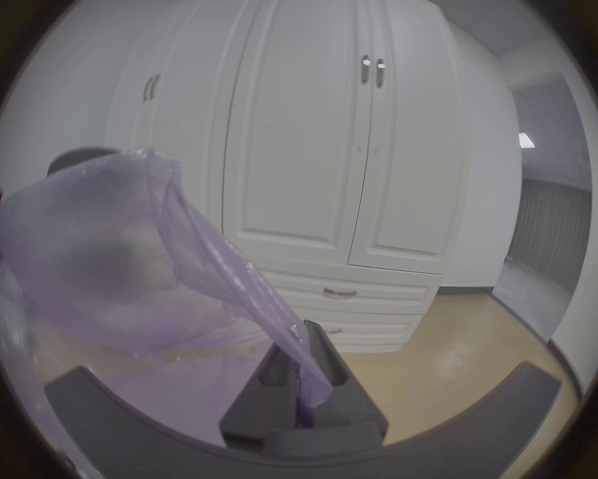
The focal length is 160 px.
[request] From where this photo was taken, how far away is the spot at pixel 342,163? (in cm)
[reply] roughly 40.7 centimetres
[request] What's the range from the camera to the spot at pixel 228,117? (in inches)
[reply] roughly 14.9 inches
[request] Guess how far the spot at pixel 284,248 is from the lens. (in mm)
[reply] roughly 479 millimetres
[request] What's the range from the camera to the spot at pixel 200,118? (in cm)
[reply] roughly 37.8 centimetres
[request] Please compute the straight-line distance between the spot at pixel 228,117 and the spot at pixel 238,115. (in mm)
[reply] roughly 32 millimetres
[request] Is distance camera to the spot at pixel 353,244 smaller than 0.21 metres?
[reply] no
